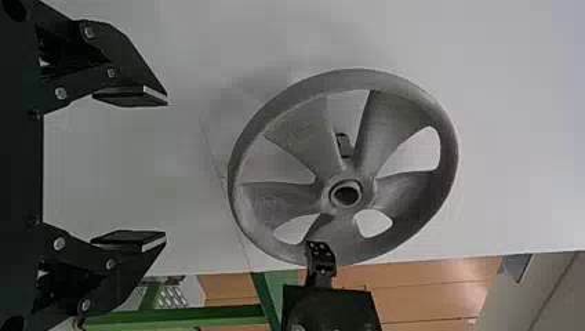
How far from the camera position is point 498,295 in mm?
1761

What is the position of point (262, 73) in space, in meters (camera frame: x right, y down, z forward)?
(-0.039, -0.126, 0.399)

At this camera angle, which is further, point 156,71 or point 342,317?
point 156,71

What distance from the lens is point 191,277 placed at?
147.3cm

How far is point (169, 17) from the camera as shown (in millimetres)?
364

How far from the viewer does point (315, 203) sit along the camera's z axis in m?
0.375

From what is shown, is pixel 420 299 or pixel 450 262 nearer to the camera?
pixel 450 262

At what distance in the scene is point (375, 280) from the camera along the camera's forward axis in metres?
1.475

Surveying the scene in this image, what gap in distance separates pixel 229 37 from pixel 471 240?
0.562 metres

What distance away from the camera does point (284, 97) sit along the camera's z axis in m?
0.295

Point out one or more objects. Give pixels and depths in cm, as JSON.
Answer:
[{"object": "wheel", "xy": [290, 200], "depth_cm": 38.7}]

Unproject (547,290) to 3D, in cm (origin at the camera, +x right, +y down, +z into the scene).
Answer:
(147.4, 70.9, 170.5)

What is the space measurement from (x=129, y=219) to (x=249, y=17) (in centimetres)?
43.3

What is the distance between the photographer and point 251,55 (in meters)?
0.387

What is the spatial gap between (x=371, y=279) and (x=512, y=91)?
1258 millimetres

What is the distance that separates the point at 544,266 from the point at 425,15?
6.236 feet

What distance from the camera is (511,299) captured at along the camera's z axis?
1.766 metres
